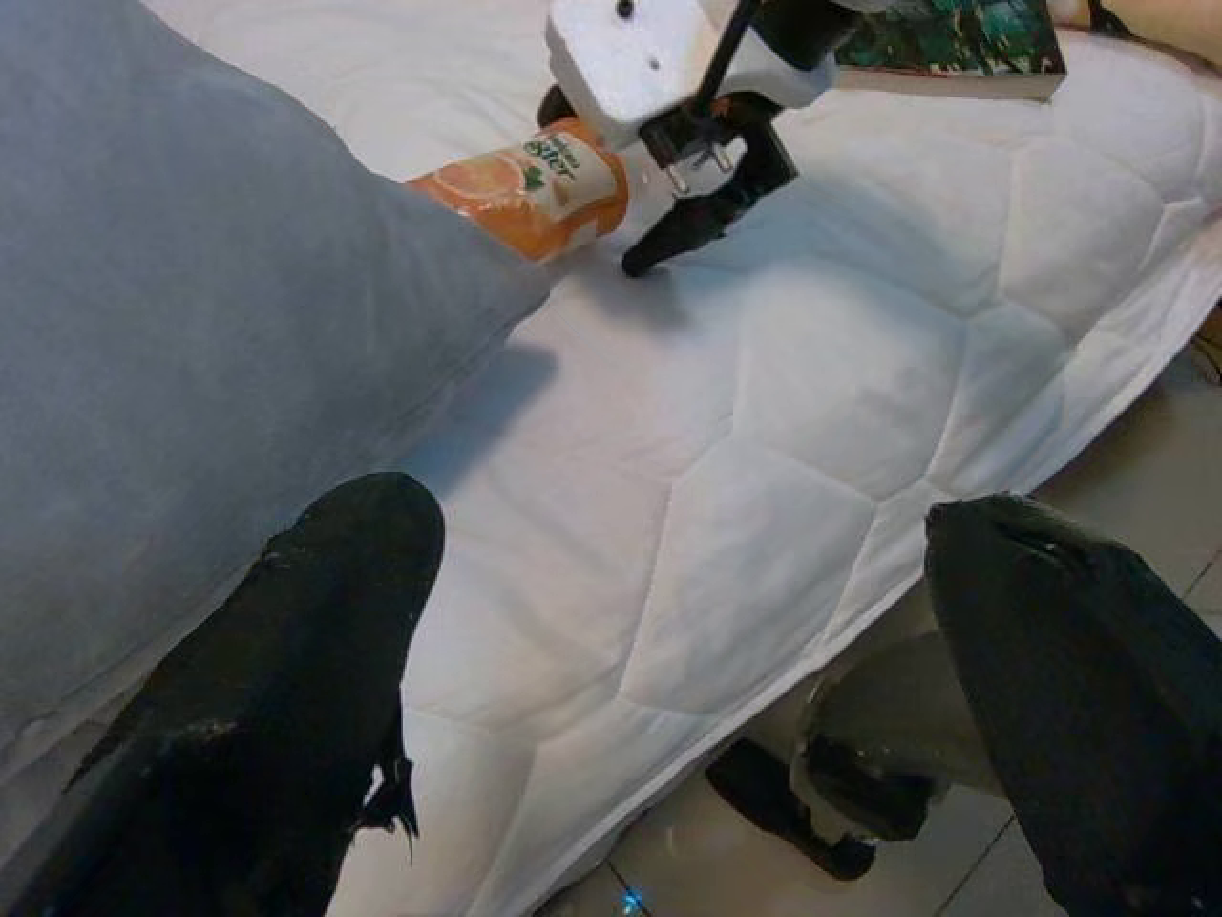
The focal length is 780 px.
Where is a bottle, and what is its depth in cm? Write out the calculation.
Location: (527, 188)
Opposite edges: (506, 149), (548, 258)
Size in pixels = √((548 - 506)² + (258 - 149)²) = 117 px
Actual size ≈ 4.3 cm
Depth = focal length · actual size / size in pixels = 780 · 4.3 / 117 = 28.7 cm
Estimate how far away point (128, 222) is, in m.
0.175
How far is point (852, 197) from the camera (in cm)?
38.5
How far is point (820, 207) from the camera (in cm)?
38.0
